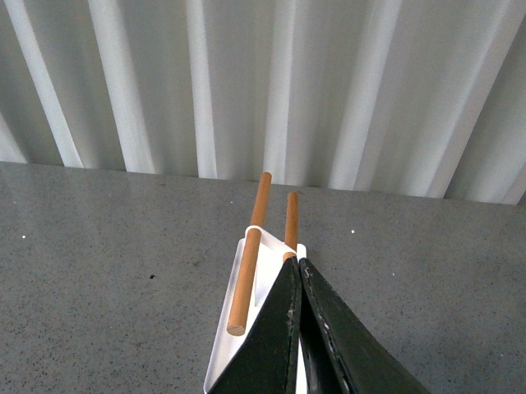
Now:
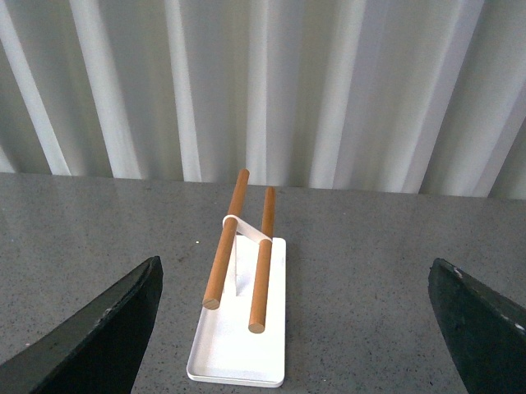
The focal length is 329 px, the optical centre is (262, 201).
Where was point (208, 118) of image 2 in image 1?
[226, 114]
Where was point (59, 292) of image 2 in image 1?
[71, 295]
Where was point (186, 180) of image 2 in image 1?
[201, 176]
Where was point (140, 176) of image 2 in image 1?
[154, 170]
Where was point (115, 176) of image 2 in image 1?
[128, 169]
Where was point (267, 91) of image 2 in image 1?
[290, 87]
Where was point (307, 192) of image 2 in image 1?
[327, 193]
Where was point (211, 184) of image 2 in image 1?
[227, 181]
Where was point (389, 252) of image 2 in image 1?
[414, 263]
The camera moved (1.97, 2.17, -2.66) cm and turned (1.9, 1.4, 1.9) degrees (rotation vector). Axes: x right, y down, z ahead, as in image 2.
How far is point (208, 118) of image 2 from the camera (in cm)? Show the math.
In image 1: (226, 114)
Lens distortion: small
With the camera's turn undone = (226, 114) rotated by (-1.9, -1.4, -1.9) degrees = (215, 127)
Disparity in y = 127 - 118 = 9 px, too small to triangulate
Estimated depth ~ 64.1 cm
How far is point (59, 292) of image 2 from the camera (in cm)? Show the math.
In image 1: (71, 295)
Lens distortion: small
With the camera's turn undone = (71, 295) rotated by (-1.9, -1.4, -1.9) degrees = (62, 315)
Disparity in y = 315 - 292 = 23 px
Pixels from centre = 315 - 201 = 114 px
Depth = (focal length * move down - pixels from centre * move ahead) / disparity = (329 * 2.17 - 114 * (-2.66)) / 23 = (713.93 - (-303.24)) / 23 = 1017.17 / 23 = 44.2 cm
